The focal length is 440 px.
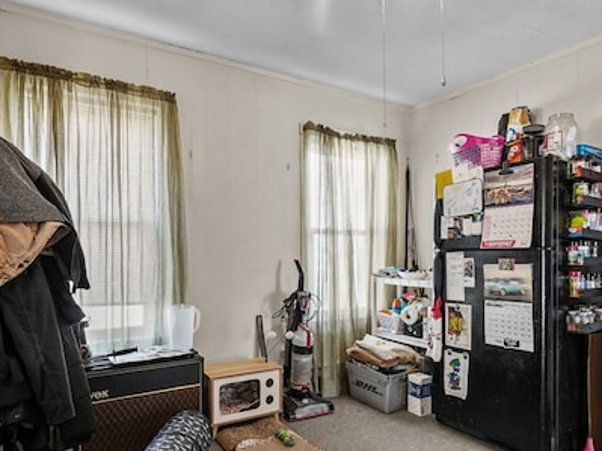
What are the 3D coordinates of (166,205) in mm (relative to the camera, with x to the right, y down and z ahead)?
(-943, -134, 3050)

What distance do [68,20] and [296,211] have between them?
82.4 inches

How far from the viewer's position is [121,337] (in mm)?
2845

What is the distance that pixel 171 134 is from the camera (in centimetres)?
309

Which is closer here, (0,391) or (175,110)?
(0,391)

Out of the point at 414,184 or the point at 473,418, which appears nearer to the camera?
the point at 473,418

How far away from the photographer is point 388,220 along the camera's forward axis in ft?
13.6

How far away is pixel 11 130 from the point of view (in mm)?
2551

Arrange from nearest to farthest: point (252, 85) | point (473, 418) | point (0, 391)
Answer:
point (0, 391)
point (473, 418)
point (252, 85)

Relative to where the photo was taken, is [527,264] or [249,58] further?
[249,58]

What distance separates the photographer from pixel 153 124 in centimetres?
306

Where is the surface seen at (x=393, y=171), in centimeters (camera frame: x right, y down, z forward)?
(87, -51, 423)

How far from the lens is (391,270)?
3.91 m

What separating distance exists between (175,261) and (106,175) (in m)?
0.73

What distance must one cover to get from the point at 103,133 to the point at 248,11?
1.20 m

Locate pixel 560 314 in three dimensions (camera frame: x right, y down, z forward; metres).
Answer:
(1.50, 0.52, 2.58)

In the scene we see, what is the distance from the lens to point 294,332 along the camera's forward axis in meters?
3.43

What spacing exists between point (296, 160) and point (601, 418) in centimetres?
276

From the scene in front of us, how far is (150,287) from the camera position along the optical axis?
2.97 meters

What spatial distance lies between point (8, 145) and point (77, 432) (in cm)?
110

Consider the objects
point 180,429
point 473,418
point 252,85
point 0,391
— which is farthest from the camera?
point 252,85

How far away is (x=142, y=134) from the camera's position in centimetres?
301

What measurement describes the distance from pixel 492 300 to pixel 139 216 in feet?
7.85
